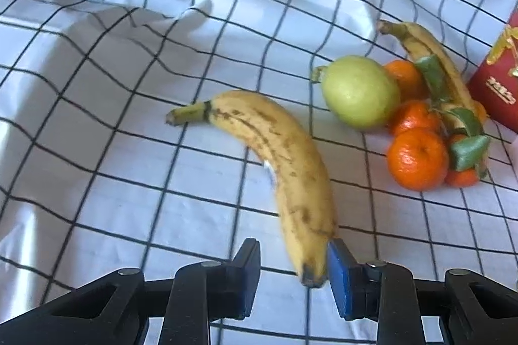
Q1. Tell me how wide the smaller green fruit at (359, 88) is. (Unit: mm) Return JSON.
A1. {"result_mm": 55}

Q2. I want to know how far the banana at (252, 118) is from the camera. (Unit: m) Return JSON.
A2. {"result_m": 0.248}

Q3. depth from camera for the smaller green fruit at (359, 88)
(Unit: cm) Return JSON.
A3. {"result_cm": 28.2}

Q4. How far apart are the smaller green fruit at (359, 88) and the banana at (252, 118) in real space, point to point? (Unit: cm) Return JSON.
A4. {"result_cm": 8.9}

